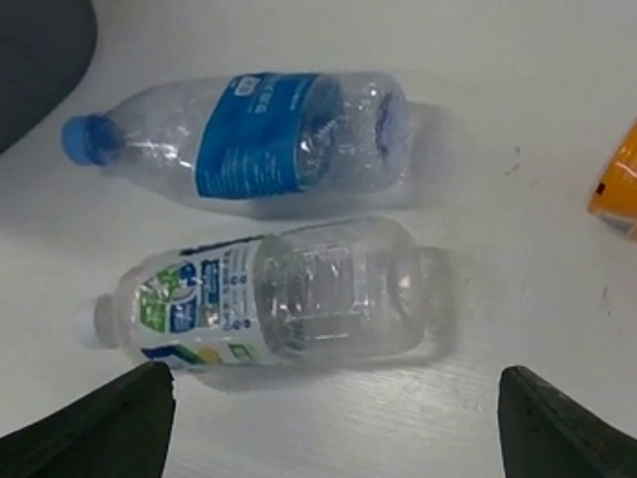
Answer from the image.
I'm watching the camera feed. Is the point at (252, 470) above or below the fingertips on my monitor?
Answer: below
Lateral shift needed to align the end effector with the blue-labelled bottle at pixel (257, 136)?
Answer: left 5.2 cm
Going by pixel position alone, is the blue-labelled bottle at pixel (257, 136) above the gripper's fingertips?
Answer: yes
